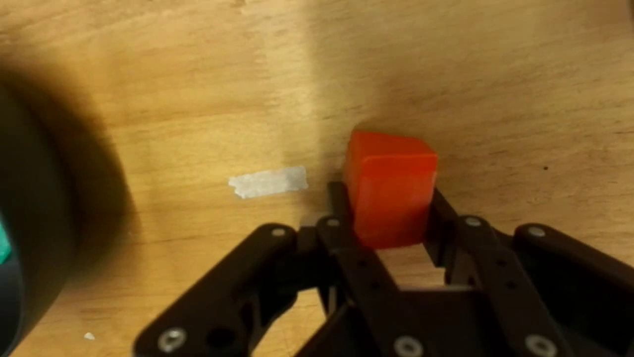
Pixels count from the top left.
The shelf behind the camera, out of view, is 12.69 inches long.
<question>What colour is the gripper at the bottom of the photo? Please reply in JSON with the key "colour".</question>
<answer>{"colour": "black"}</answer>
<question>camera to the orange block seen at (394, 198) distance pls
Use m. A rough figure will do.</question>
<answer>0.14 metres</answer>
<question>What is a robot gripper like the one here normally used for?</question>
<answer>Grasping and moving objects</answer>
<question>Please report the distance between the lens and the item seen at (37, 163). Use m. A rough figure will do.</question>
<answer>0.16 metres</answer>
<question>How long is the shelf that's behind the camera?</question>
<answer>The shelf behind the camera is 12.69 inches long.</answer>
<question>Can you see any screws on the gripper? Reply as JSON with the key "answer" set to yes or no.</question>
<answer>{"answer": "yes"}</answer>
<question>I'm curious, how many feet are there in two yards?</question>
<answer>There are 6 feet in two yards.</answer>
<question>Using depth, how far is the item seen at (37, 163) from the white tape strip seen at (270, 182) in m? A rough figure will do.</question>
<answer>0.10 metres</answer>
<question>Length of the white tape strip seen at (270, 182) in m? A rough figure will do.</question>
<answer>0.04 metres</answer>
